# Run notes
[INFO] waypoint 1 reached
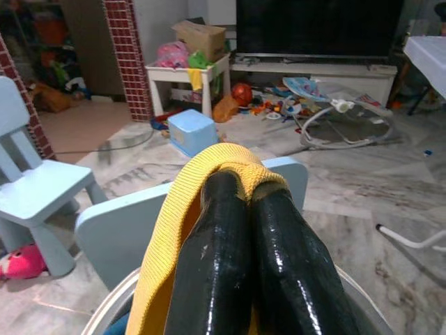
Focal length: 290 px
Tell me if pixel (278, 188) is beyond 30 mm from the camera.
yes
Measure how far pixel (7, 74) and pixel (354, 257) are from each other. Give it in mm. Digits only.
1403
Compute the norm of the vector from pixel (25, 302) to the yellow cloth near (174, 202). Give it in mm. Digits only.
1139
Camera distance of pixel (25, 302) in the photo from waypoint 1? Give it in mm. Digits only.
929
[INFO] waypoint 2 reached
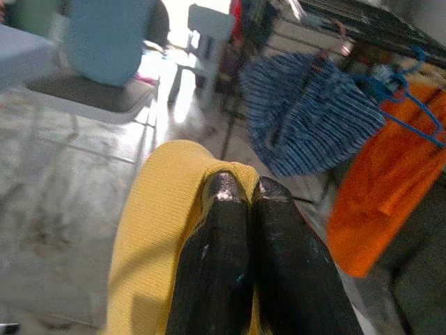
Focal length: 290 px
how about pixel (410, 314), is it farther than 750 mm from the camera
yes
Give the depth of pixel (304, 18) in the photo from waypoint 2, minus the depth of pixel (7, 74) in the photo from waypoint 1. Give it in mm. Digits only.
-336
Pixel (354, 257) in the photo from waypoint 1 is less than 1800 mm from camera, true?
yes
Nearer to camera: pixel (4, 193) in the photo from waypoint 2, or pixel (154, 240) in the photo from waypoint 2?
pixel (154, 240) in the photo from waypoint 2
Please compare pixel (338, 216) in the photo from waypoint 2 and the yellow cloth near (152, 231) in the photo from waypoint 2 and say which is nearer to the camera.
yellow cloth near (152, 231) in the photo from waypoint 2
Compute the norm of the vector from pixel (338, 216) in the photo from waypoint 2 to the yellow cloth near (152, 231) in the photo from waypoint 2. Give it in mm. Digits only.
1100
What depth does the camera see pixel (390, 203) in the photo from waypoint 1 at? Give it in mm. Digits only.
1243
